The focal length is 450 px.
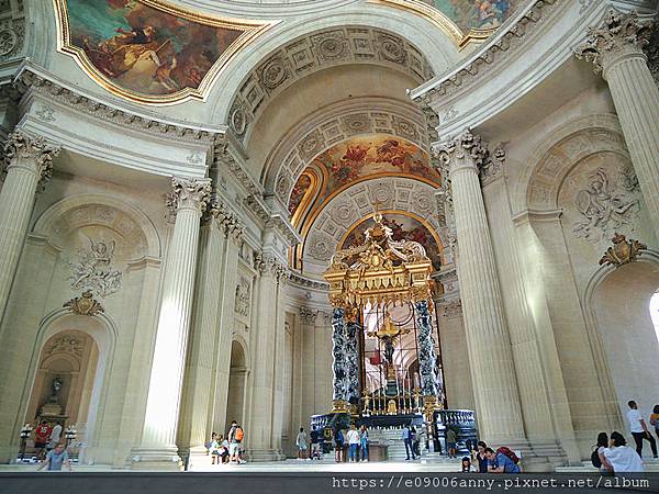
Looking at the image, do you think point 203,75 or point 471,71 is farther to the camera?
point 203,75

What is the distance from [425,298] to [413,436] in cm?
664

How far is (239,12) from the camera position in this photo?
45.0ft

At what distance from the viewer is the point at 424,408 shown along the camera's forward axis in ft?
51.1

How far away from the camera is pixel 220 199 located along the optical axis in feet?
40.5

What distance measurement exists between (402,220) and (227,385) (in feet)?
44.4

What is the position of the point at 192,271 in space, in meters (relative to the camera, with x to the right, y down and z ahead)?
(-3.27, 0.59, 10.68)

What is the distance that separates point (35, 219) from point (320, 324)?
1270 centimetres

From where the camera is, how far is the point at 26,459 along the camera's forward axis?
1082 cm

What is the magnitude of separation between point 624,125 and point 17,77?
38.7 ft

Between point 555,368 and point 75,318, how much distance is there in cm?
1089

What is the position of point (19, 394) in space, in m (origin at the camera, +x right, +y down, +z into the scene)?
(-6.47, 3.08, 9.32)

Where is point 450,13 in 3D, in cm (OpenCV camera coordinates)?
(311, -599, 1145)

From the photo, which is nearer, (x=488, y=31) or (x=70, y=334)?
(x=488, y=31)

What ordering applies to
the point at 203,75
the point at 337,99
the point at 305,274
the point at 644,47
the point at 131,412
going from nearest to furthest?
1. the point at 644,47
2. the point at 131,412
3. the point at 203,75
4. the point at 337,99
5. the point at 305,274

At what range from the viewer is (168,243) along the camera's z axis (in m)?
11.9

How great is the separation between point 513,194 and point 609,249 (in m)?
2.15

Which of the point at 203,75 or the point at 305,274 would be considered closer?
the point at 203,75

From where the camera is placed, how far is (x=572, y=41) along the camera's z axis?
8.00m

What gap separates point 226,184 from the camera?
13039mm

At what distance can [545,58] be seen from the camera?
8.48m

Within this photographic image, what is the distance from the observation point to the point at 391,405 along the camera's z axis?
1638cm

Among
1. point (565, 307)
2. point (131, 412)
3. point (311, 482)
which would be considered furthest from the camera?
point (131, 412)
